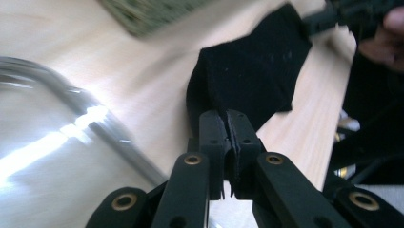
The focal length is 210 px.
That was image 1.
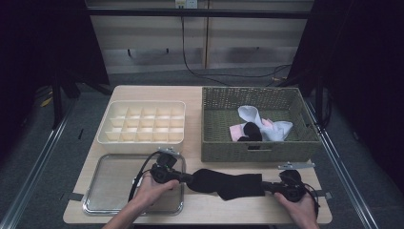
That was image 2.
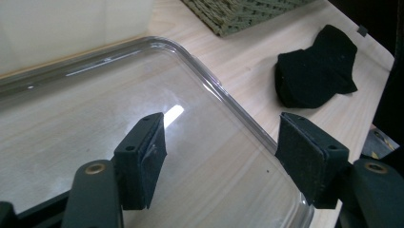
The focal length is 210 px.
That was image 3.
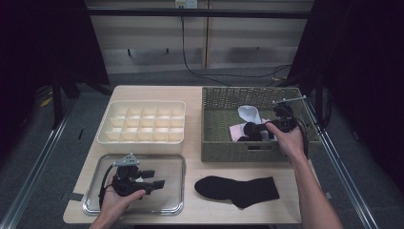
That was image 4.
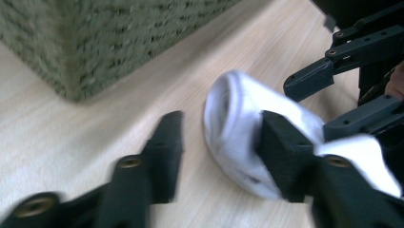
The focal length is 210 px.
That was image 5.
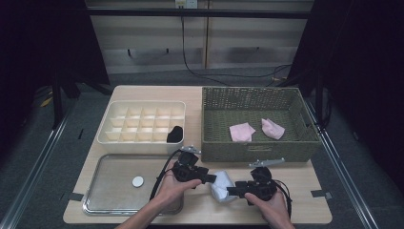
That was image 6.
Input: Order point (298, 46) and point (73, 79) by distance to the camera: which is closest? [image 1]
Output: Point (73, 79)
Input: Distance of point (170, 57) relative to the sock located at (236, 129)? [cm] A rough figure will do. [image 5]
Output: 9 centimeters
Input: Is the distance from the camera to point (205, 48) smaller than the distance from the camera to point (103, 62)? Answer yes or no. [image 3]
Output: No
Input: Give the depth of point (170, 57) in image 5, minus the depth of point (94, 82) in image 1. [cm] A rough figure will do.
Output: 4 centimeters
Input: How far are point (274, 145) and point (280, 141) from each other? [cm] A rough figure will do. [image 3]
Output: 9 centimeters
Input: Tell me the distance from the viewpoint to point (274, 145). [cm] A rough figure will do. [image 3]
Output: 18 centimeters
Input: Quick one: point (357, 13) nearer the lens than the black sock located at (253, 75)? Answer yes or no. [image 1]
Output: No
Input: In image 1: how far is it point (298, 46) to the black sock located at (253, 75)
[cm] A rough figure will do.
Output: 11 centimeters
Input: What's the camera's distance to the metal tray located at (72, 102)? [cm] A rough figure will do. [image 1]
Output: 11 centimeters
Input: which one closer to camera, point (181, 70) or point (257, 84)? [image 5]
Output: Point (257, 84)
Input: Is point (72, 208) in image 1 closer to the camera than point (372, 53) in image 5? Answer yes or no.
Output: Yes
